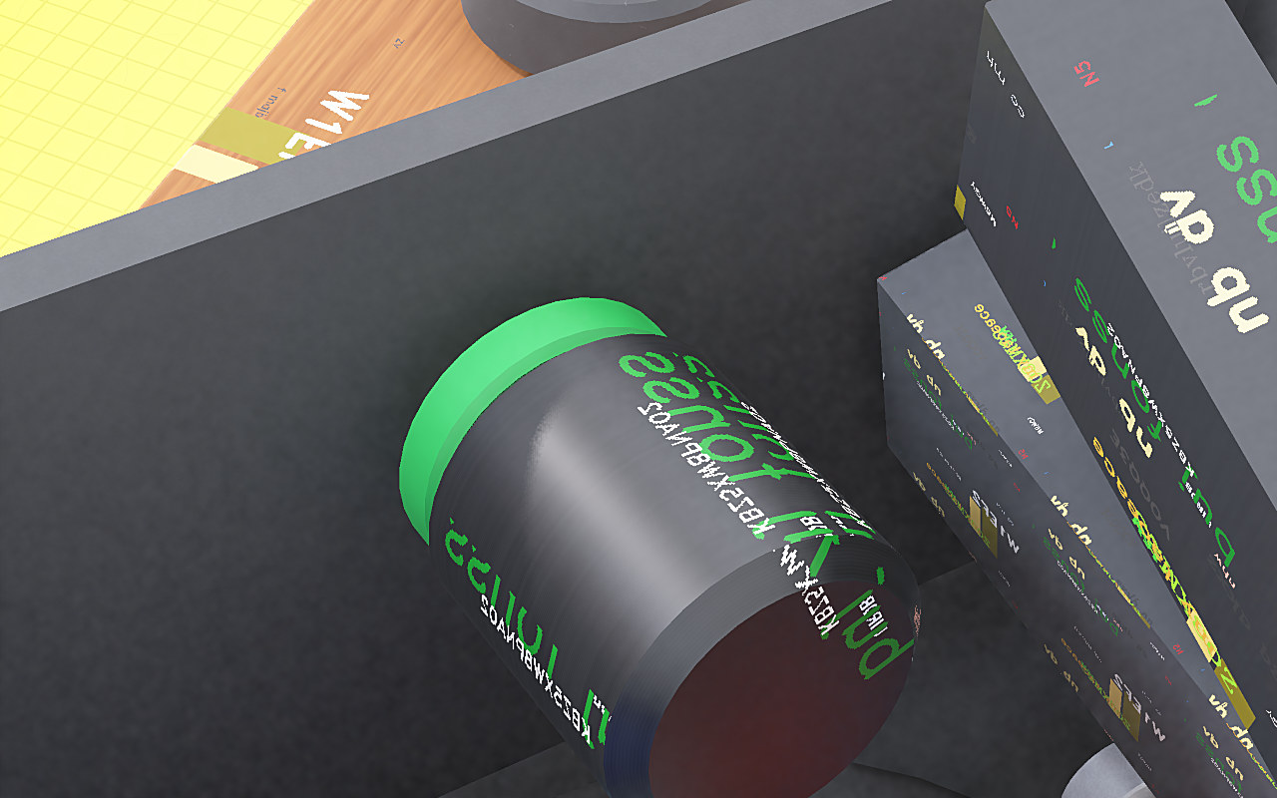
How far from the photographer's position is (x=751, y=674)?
20.04 inches

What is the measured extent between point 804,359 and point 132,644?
17.0 cm

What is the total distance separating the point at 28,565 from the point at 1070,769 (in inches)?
11.29

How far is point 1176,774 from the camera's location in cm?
59.4

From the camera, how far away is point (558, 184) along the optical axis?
0.568 m

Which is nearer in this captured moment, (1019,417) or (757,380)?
(1019,417)

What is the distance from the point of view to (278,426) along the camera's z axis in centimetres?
57.5

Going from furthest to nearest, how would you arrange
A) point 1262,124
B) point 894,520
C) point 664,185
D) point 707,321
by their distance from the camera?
point 894,520 > point 707,321 > point 664,185 > point 1262,124

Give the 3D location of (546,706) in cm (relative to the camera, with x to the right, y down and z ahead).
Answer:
(-1.7, 5.8, 52.9)

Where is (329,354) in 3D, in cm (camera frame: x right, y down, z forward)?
(-6.3, -0.9, 56.8)

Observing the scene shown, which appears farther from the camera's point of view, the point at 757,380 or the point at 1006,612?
the point at 1006,612

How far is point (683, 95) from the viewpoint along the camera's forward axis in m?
0.570

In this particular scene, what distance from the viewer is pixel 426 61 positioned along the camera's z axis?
0.898 metres

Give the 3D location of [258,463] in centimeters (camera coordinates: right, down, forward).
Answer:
(-7.9, 1.3, 57.9)

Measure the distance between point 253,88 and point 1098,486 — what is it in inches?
15.50

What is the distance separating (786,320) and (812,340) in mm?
13

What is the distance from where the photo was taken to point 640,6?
867mm

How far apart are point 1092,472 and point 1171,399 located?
0.093 metres

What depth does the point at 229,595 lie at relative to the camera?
0.604 metres

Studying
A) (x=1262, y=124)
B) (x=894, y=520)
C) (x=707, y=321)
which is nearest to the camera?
(x=1262, y=124)

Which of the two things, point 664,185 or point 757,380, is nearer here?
point 664,185

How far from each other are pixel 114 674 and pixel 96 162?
1.610 m

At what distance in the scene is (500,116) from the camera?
554mm
